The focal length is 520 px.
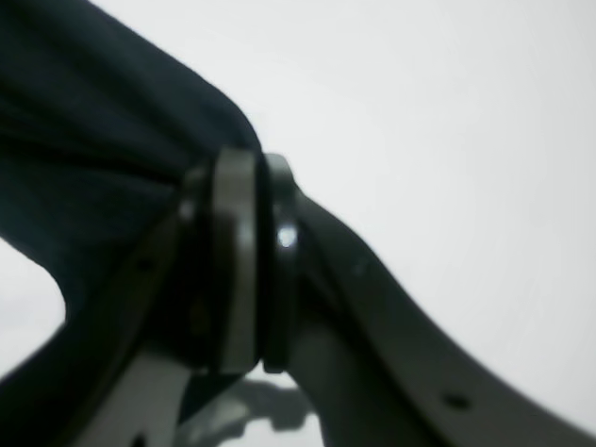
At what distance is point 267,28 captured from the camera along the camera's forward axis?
0.21m

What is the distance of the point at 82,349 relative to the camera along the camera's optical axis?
6.4 centimetres

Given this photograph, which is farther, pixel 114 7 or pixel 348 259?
pixel 114 7

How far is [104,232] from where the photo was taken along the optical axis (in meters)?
0.16

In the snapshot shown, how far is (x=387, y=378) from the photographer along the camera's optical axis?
0.06 meters

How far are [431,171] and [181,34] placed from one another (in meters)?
0.14

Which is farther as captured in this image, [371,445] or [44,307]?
[44,307]

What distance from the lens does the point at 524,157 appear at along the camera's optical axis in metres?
0.29

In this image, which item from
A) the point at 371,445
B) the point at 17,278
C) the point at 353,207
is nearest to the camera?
the point at 371,445

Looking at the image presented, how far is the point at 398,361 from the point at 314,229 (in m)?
0.03

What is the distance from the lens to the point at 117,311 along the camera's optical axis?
72mm

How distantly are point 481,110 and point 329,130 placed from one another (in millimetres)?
94

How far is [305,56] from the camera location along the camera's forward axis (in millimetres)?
218

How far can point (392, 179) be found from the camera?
0.24 meters

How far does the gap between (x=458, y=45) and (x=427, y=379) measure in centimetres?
23.6

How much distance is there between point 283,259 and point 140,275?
0.082 feet

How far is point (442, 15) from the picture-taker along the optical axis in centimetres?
25.6

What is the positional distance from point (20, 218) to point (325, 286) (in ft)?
0.38

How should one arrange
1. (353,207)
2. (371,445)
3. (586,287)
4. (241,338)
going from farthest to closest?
(586,287), (353,207), (241,338), (371,445)

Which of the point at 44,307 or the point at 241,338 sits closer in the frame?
the point at 241,338

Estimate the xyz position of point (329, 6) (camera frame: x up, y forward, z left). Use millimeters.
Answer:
(94, 223, -13)

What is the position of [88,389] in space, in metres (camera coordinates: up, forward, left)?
(-0.019, 0.056, 0.024)

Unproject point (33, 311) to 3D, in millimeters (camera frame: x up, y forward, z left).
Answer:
(-29, 165, 88)
